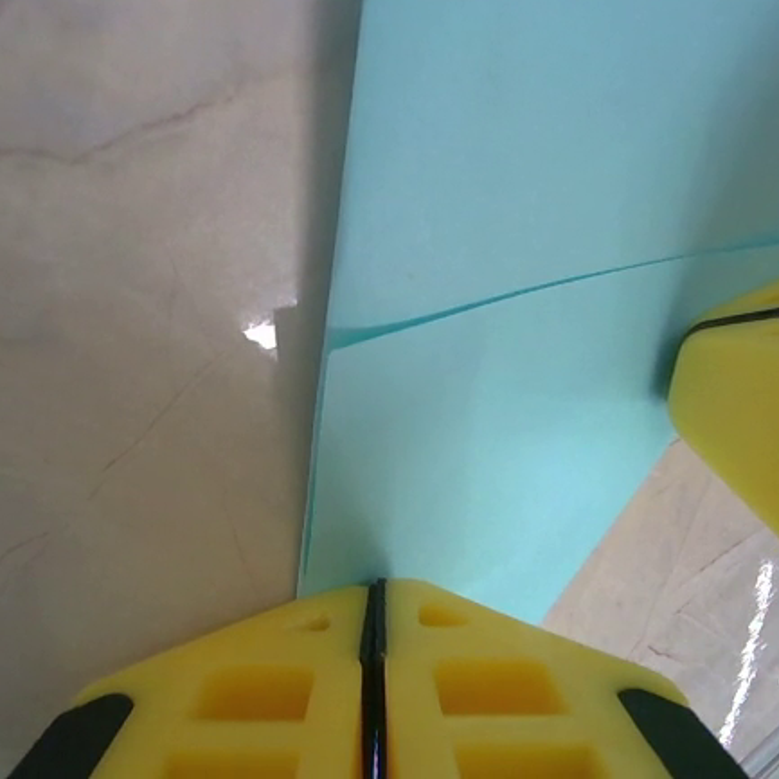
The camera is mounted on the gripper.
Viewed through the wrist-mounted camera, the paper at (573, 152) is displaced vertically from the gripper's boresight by 2.2 inches up.
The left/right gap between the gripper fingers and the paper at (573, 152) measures 0.9 inches right.
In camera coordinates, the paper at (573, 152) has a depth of 3.2 inches.
